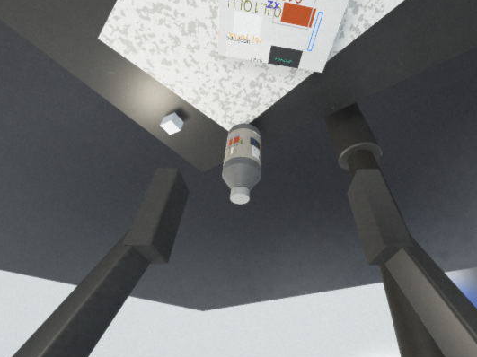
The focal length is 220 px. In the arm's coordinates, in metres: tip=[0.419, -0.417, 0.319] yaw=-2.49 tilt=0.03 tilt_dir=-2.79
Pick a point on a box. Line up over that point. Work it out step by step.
Box: at (277, 21)
Spot straight below the gripper: (263, 24)
Error right in the picture ≈ 0.017 m
Error up in the picture ≈ 0.002 m
Picture right, in the arm's axes = (cos(yaw), sin(yaw)) = (cos(-2.49), sin(-2.49)) = (-0.795, -0.606)
Picture up, in the arm's axes = (-sin(yaw), cos(yaw)) = (0.606, -0.795)
Move = error right · picture right + error up · picture up = 0.017 · (-0.795, -0.606) + 0.002 · (0.606, -0.795) = (-0.012, -0.012) m
Target = tip + move = (0.419, -0.417) + (-0.012, -0.012) = (0.407, -0.429) m
Distance to move = √((-0.012)² + (-0.012)²) = 0.017 m
Lined up already (within 0.02 m)? 0.017 < 0.02, so yes
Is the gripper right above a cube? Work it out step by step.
Cube: at (172, 123)
Spot straight below the gripper: (263, 24)
Error right in the picture ≈ -0.163 m
Error up in the picture ≈ -0.157 m
Picture right, in the arm's axes = (cos(yaw), sin(yaw)) = (cos(-2.49), sin(-2.49)) = (-0.795, -0.606)
Picture up, in the arm's axes = (-sin(yaw), cos(yaw)) = (0.606, -0.795)
Move = error right · picture right + error up · picture up = -0.163 · (-0.795, -0.606) + (-0.157) · (0.606, -0.795) = (0.034, 0.224) m
Target = tip + move = (0.419, -0.417) + (0.034, 0.224) = (0.453, -0.193) m
Distance to move = √(0.034² + 0.224²) = 0.227 m
Lined up (within 0.02 m)? 0.227 ≥ 0.02, so no
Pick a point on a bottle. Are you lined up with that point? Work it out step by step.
Bottle: at (242, 161)
Spot straight below the gripper: (263, 24)
Error right in the picture ≈ -0.037 m
Error up in the picture ≈ -0.178 m
Picture right, in the arm's axes = (cos(yaw), sin(yaw)) = (cos(-2.49), sin(-2.49)) = (-0.795, -0.606)
Picture up, in the arm's axes = (-sin(yaw), cos(yaw)) = (0.606, -0.795)
Move = error right · picture right + error up · picture up = -0.037 · (-0.795, -0.606) + (-0.178) · (0.606, -0.795) = (-0.078, 0.164) m
Target = tip + move = (0.419, -0.417) + (-0.078, 0.164) = (0.341, -0.253) m
Distance to move = √((-0.078)² + 0.164²) = 0.182 m
Lined up (within 0.02 m)? 0.182 ≥ 0.02, so no
